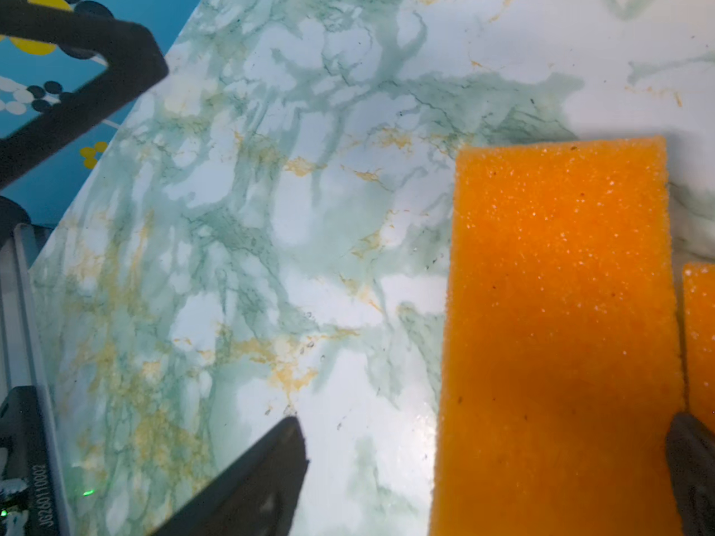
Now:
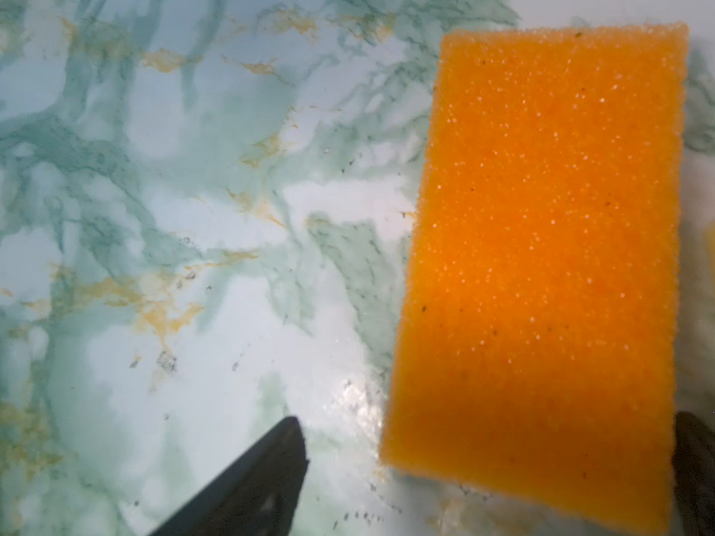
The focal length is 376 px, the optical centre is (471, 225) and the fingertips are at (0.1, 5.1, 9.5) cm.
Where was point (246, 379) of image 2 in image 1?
[347, 439]
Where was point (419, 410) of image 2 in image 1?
[463, 497]
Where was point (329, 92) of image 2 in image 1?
[419, 199]
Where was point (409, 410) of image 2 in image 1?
[455, 497]
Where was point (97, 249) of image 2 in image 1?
[247, 314]
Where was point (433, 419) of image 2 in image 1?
[477, 504]
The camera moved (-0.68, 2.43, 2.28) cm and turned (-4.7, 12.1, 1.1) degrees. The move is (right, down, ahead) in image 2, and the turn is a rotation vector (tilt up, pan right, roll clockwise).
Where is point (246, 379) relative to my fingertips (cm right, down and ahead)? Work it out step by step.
Match in image 1: (347, 439)
Lens distortion: small, but non-square pixels can throw off triangulation
Depth ≈ 13.5 cm
Right of the camera ≈ -8.1 cm
Down from the camera ≈ 5.2 cm
From the fingertips = (right, down, depth) - fingertips = (-8.1, 5.2, 13.5) - (0.1, 5.1, 9.5) = (-8.2, 0.1, 4.0) cm
Between the fingers? no
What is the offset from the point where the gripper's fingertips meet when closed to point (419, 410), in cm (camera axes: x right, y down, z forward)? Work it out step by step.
Match in image 1: (463, 497)
Lens distortion: small, but non-square pixels can throw off triangulation
Depth ≈ 9.8 cm
Right of the camera ≈ -1.4 cm
Down from the camera ≈ 4.5 cm
From the fingertips = (right, down, depth) - fingertips = (-1.4, 4.5, 9.8) - (0.1, 5.1, 9.5) = (-1.5, -0.6, 0.3) cm
Between the fingers? yes
